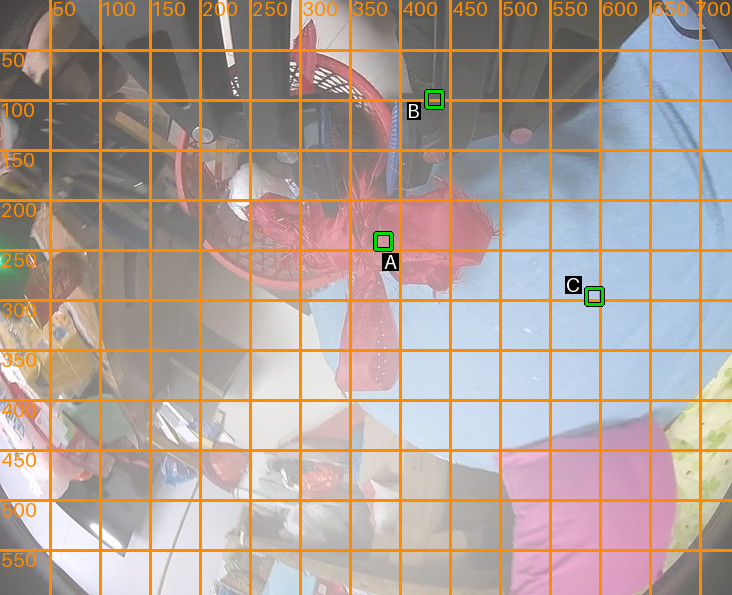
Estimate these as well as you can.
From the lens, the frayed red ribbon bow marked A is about ten centimetres away.
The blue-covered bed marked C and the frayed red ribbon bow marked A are nineteen centimetres apart.
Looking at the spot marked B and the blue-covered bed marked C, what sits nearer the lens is the spot marked B.
